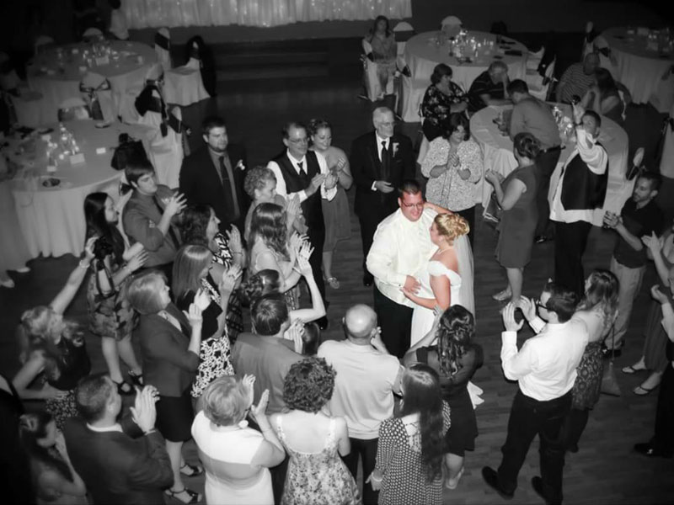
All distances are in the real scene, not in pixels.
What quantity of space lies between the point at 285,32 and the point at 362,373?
33.0 ft

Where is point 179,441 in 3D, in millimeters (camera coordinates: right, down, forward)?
(-874, 1047, 3494)

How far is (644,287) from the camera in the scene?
547cm

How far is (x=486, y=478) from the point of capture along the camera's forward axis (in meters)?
3.71

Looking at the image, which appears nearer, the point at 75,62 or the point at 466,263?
the point at 466,263

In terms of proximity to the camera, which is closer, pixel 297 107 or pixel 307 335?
pixel 307 335

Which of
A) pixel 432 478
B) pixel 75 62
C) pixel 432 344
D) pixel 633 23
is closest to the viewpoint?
pixel 432 478

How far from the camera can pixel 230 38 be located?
11.6 metres

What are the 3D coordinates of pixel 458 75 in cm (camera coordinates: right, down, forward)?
(158, -230, 818)

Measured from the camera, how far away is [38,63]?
7.73m

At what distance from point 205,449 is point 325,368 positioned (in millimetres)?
601

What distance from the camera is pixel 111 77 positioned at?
24.7 feet

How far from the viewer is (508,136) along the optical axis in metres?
6.27

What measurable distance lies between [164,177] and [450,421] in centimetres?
459

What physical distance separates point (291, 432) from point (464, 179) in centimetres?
278

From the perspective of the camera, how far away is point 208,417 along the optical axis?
265 centimetres

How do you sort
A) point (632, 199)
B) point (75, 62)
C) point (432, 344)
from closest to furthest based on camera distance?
point (432, 344) → point (632, 199) → point (75, 62)

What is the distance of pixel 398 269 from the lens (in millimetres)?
3934

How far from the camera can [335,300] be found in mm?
5293

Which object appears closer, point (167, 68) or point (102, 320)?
point (102, 320)

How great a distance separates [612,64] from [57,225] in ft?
25.2

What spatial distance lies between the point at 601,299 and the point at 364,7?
10029 mm

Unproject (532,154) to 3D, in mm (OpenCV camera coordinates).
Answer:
(1359, -684, 4398)
